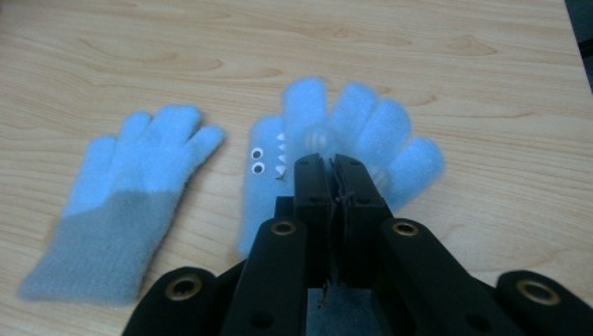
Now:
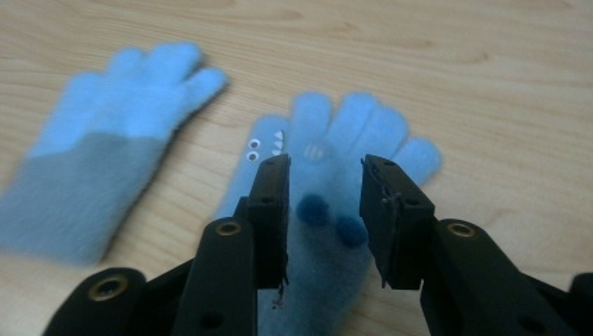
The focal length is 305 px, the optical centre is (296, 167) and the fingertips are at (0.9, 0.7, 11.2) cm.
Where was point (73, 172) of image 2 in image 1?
[106, 227]
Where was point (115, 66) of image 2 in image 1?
[127, 129]
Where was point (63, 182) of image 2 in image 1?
[99, 236]
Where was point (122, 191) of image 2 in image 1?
[149, 238]
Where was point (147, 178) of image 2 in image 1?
[167, 225]
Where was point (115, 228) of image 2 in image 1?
[145, 270]
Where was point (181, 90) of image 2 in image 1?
[187, 147]
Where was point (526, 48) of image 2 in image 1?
[465, 88]
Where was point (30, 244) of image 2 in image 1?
[81, 289]
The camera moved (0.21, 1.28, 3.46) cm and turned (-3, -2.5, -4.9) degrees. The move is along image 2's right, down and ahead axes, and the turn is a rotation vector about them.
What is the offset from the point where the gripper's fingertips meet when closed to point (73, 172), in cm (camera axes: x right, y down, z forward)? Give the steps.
In image 1: (106, 227)
Lens distortion: small
With the camera's turn undone = (106, 227) rotated by (3, 2.5, 4.9) degrees = (122, 194)
Shift in x = 122 − 73 = 49 px
Pixels from centre = 122 − 296 = -174 px
Depth = (focal length × move right − pixels from centre × move ahead) ÷ shift = (305 × 0.21 − (-174) × 3.46) ÷ 49 = (64.05 − (-602.04)) ÷ 49 = 666.09 ÷ 49 = 13.6 cm
Right of the camera = (x − centre x) × depth ÷ focal length = (73 − 296) × 13.6 ÷ 305 = -9.9 cm
Down from the camera = (y − centre y) × depth ÷ focal length = (172 − 167) × 13.6 ÷ 305 = 0.2 cm
Offset = (right, down, depth) − fingertips = (-9.9, 0.2, 13.6) − (0.9, 0.7, 11.2) = (-10.8, -0.5, 2.4) cm
Would closing now pinch that exact spot? no
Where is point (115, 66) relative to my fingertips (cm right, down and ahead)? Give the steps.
In image 1: (127, 129)
Lens distortion: small
With the camera's turn undone = (127, 129) rotated by (3, 2.5, 4.9) degrees = (147, 100)
Shift in y = 100 − 66 = 34 px
Pixels from centre = 100 − 167 = -67 px
Depth = (focal length × move down − pixels from centre × move ahead) ÷ shift = (305 × 1.28 − (-67) × 3.46) ÷ 34 = (390.4 − (-231.82)) ÷ 34 = 622.22 ÷ 34 = 18.3 cm
Right of the camera = (x − centre x) × depth ÷ focal length = (115 − 296) × 18.3 ÷ 305 = -10.9 cm
Down from the camera = (y − centre y) × depth ÷ focal length = (66 − 167) × 18.3 ÷ 305 = -6.1 cm
Offset = (right, down, depth) − fingertips = (-10.9, -6.1, 18.3) − (0.9, 0.7, 11.2) = (-11.8, -6.8, 7.1) cm
Would closing now pinch that exact spot? no
